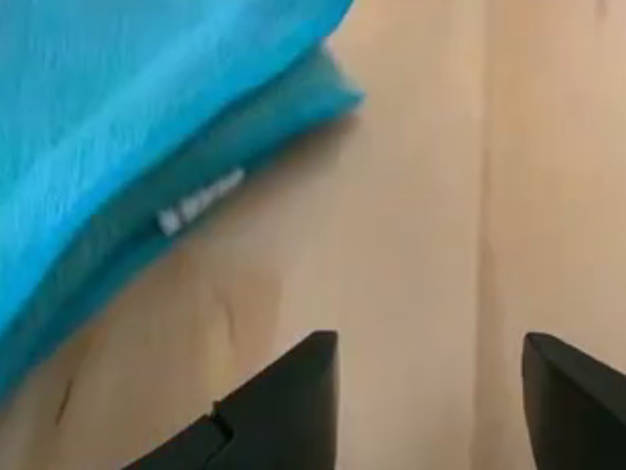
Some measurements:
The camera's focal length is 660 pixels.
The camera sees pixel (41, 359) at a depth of 13.2 cm.
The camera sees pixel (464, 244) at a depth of 14.9 cm.
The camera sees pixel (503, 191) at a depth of 15.5 cm.
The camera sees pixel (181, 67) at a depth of 13.3 cm.
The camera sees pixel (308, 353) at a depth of 9.7 cm.
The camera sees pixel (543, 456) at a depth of 9.2 cm.
